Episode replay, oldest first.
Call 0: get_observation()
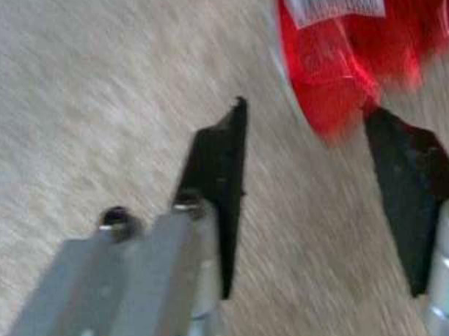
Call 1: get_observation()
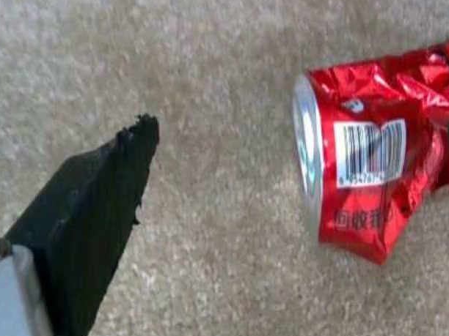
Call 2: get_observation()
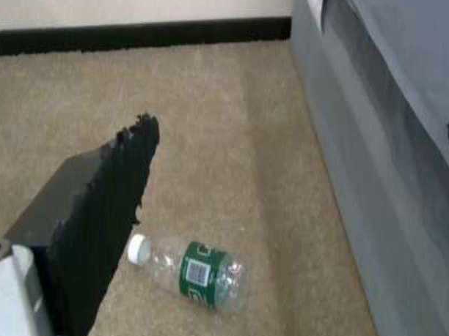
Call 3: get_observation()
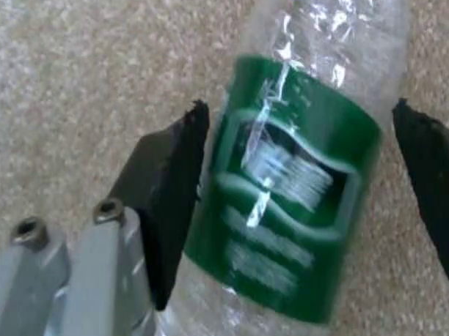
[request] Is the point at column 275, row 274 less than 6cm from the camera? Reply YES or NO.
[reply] NO
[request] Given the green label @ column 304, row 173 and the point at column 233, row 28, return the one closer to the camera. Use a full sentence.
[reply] When the green label @ column 304, row 173 and the point at column 233, row 28 are compared by distance to the camera, the closer is the green label @ column 304, row 173.
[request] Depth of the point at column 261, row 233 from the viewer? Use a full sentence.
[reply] The range from the camera to the point at column 261, row 233 is 12.5cm.
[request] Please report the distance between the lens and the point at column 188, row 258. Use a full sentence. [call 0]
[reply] The distance between the lens and the point at column 188, row 258 is 7.6cm.
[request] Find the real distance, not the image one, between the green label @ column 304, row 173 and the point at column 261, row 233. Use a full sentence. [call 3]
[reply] A straight line from the green label @ column 304, row 173 to the point at column 261, row 233 would be 2.1cm long.
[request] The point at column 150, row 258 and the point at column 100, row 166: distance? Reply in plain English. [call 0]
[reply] Straight-line distance, the point at column 150, row 258 to the point at column 100, row 166: 14.5cm.
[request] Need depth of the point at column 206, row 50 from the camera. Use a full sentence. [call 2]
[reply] The distance from the camera to the point at column 206, row 50 is 87.6cm.
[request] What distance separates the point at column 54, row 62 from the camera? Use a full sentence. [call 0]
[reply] The distance between the camera and the point at column 54, row 62 comes out to 23.1cm.
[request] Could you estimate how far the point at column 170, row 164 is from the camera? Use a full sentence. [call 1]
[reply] The point at column 170, row 164 lies at roughly 18.5cm from the camera.
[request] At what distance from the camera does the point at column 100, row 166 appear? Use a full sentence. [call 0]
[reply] Measured from the camera, the point at column 100, row 166 is 20.7cm away.
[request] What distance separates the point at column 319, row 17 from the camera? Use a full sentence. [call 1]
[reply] The point at column 319, row 17 has a depth from the camera of 20.6cm.
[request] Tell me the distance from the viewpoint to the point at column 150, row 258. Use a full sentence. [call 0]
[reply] The camera is separated from the point at column 150, row 258 by 7.3cm.
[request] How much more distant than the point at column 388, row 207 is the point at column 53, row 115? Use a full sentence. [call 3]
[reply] Measured from the camera, the point at column 53, row 115 sits behind the point at column 388, row 207 by 3.1cm.
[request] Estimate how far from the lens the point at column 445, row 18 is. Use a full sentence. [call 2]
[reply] From the lens, the point at column 445, row 18 is about 41.1cm away.
